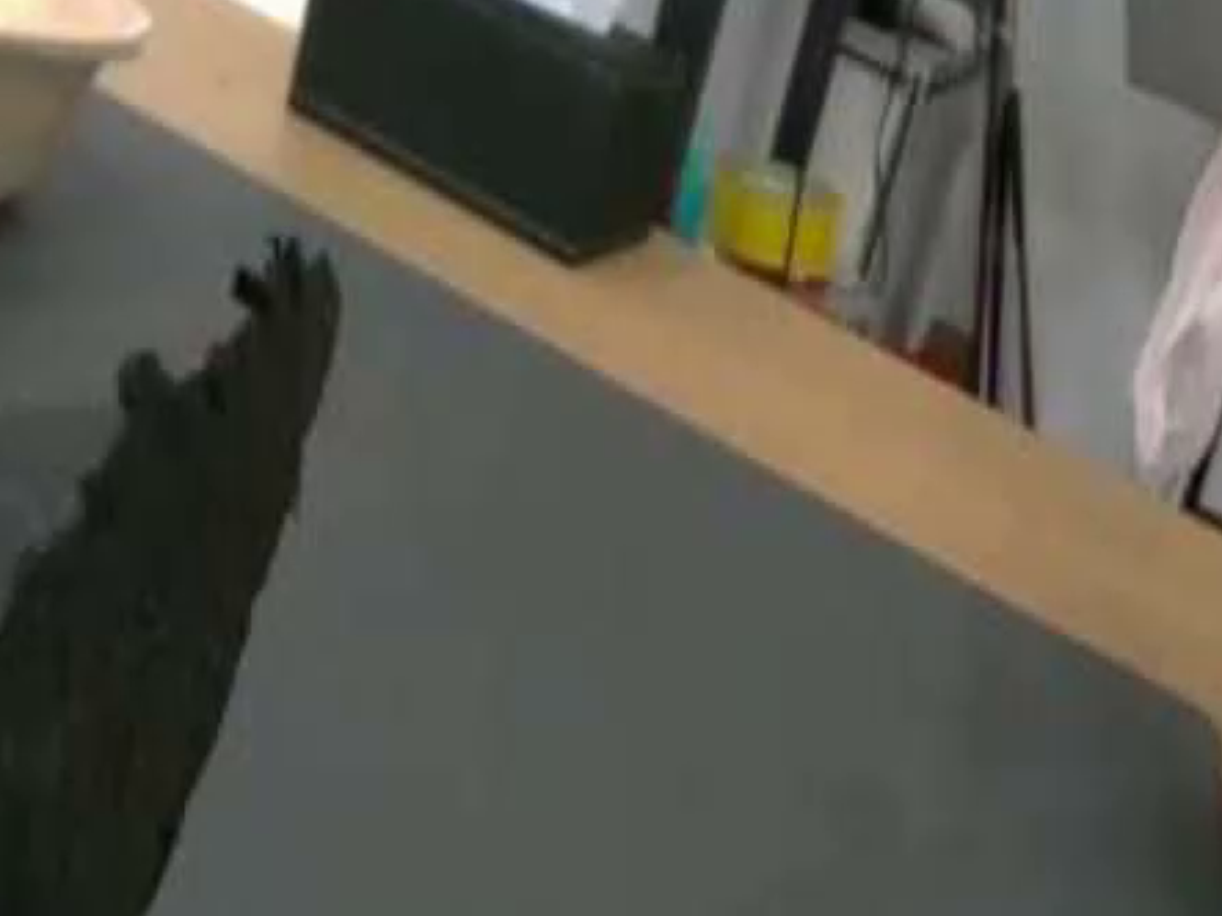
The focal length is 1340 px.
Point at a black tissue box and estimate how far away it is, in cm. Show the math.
Position in the image: (536, 120)
Edge pixels: (308, 16), (675, 181)
Size in pixels = sqrt((675 - 308)^2 + (181 - 16)^2) = 402 px
Physical size: about 23.6 cm
Depth = focal length * physical size / size in pixels = 1340 * 23.6 / 402 = 78.7 cm
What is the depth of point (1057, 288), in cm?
307.8
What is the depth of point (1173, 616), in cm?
68.6
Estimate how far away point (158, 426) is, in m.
0.100
